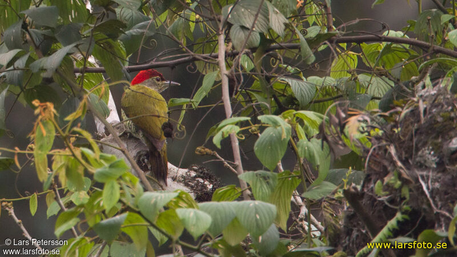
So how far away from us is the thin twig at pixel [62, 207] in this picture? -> 874 mm
